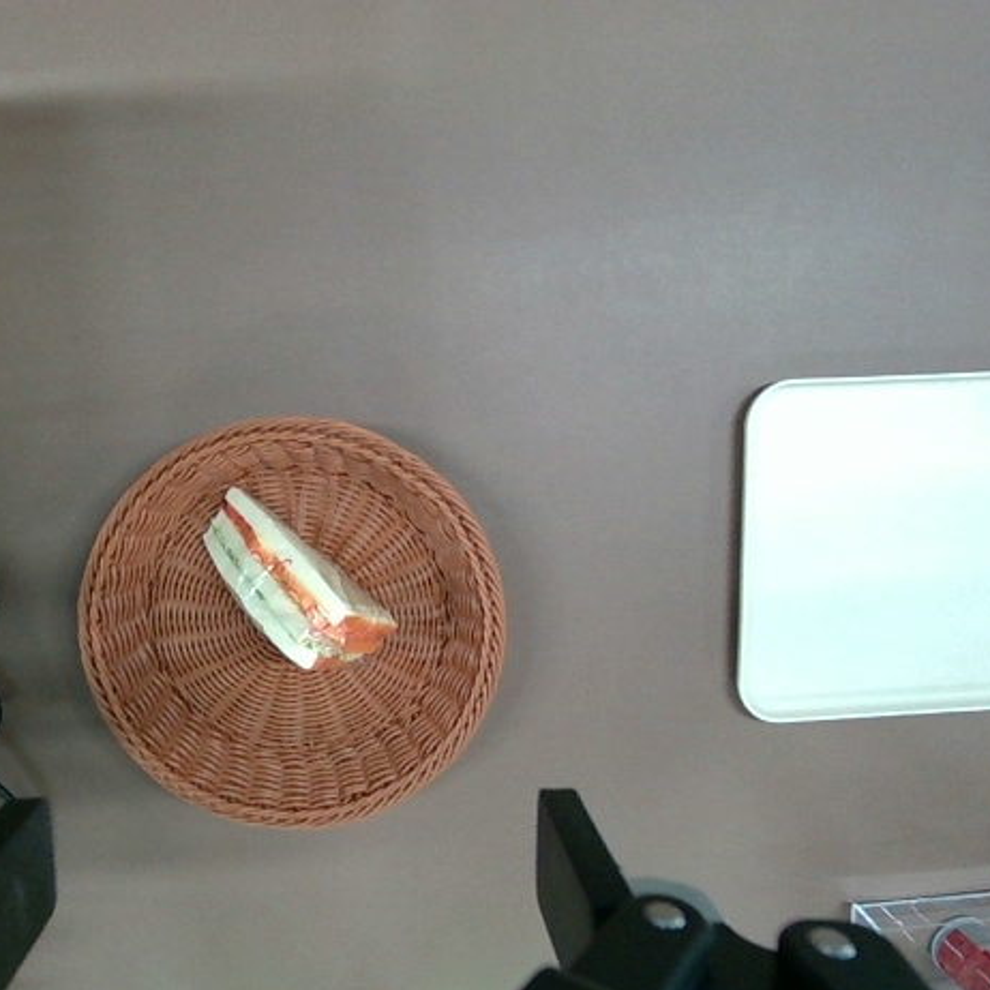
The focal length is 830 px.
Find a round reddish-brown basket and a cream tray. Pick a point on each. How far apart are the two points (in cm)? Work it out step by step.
Round reddish-brown basket: at (146, 684), depth ≈ 60.3 cm
Cream tray: at (916, 545), depth ≈ 63.6 cm
Gap across the image ≈ 58.9 cm
Depth gap = 63.6 − 60.3 = 3.3 cm
Straight-line distance = √(gap across the image² + depth gap²) = √(58.9² + 3.3²) = 59.0 cm
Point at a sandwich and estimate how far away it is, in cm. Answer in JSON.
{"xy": [294, 586], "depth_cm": 51.6}
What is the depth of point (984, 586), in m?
0.643
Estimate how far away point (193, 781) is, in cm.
59.1
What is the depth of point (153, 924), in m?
0.661
